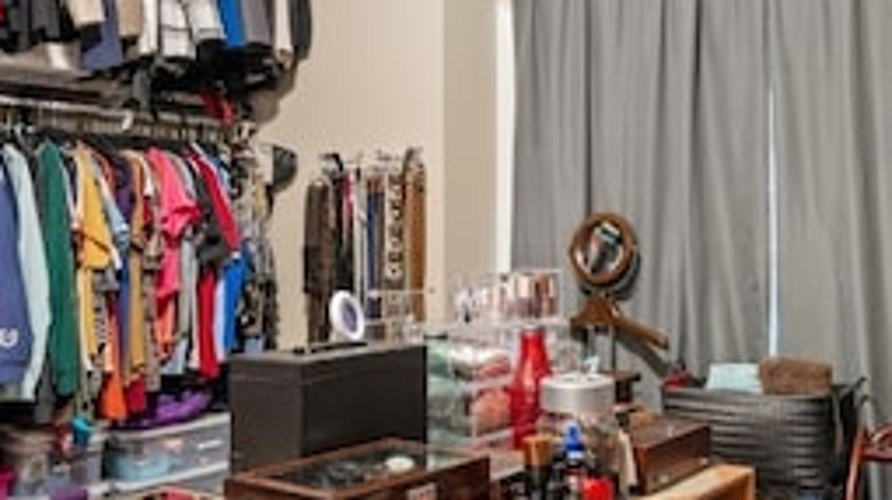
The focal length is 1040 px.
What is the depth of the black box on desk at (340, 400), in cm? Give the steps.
Edge pixels: (229, 415), (428, 395)
True size ≈ 28.4 cm
Size in pixels = √((428 − 229)² + (415 − 395)²) = 200 px
Distance from the camera = focal length × true size ÷ size in pixels = 1040 × 28.4 ÷ 200 = 147.7 cm
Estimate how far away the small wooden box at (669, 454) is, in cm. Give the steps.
Edge pixels: (632, 453), (711, 453)
True size ≈ 14.3 cm
Size in pixels = 711 − 632 = 79 px
Distance from the camera = focal length × true size ÷ size in pixels = 1040 × 14.3 ÷ 79 = 188.3 cm
